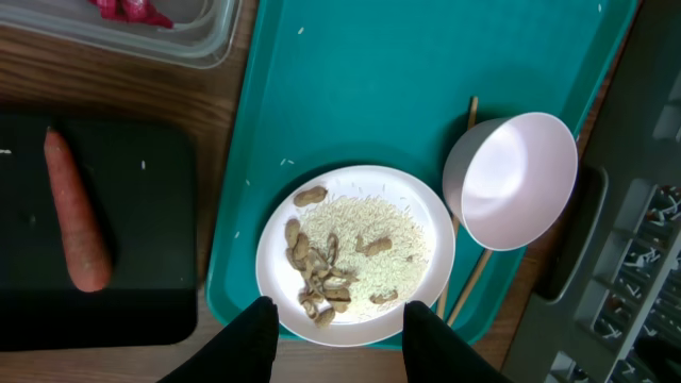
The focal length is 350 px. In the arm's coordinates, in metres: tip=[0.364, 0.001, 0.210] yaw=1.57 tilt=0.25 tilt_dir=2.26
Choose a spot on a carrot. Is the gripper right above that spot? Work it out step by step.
Carrot: at (88, 260)
Where the gripper would land: (292, 159)
Offset right in the picture ≈ -0.160 m
Offset up in the picture ≈ -0.069 m
Picture right, in the arm's axes = (cos(yaw), sin(yaw)) = (cos(1.57), sin(1.57)) = (0.001, 1.000)
Picture up, in the arm's axes = (-sin(yaw), cos(yaw)) = (-1.000, 0.001)
Move = offset right · picture right + offset up · picture up = -0.160 · (0.001, 1.000) + (-0.069) · (-1.000, 0.001) = (0.069, -0.160) m
Target = tip + move = (0.364, 0.001) + (0.069, -0.160) = (0.433, -0.159) m
Length of the move = √(0.069² + (-0.160)²) = 0.174 m
Lined up (within 0.02 m)? 0.174 ≥ 0.02, so no
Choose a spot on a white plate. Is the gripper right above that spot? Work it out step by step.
White plate: at (355, 181)
Where the gripper would land: (292, 159)
Offset right in the picture ≈ 0.055 m
Offset up in the picture ≈ -0.020 m
Picture right, in the arm's axes = (cos(yaw), sin(yaw)) = (cos(1.57), sin(1.57)) = (0.001, 1.000)
Picture up, in the arm's axes = (-sin(yaw), cos(yaw)) = (-1.000, 0.001)
Move = offset right · picture right + offset up · picture up = 0.055 · (0.001, 1.000) + (-0.020) · (-1.000, 0.001) = (0.020, 0.055) m
Target = tip + move = (0.364, 0.001) + (0.020, 0.055) = (0.384, 0.056) m
Length of the move = √(0.020² + 0.055²) = 0.059 m
Lined up (within 0.02 m)? 0.059 ≥ 0.02, so no
